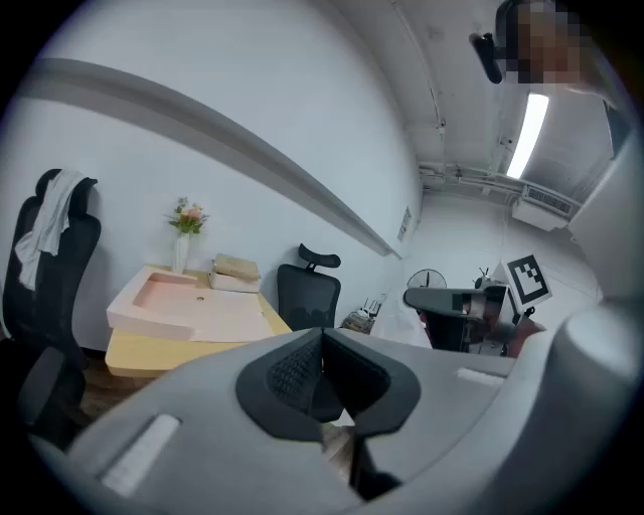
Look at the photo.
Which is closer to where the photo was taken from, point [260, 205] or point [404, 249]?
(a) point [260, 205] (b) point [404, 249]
(a)
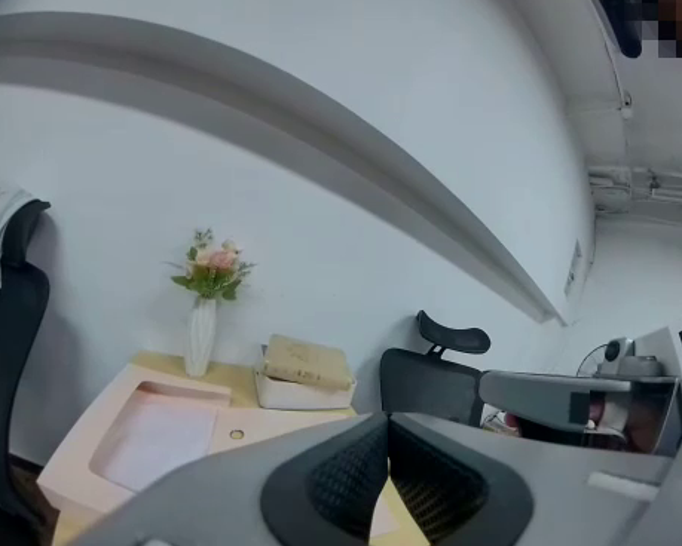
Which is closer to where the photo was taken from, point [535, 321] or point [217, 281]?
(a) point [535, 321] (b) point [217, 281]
(b)
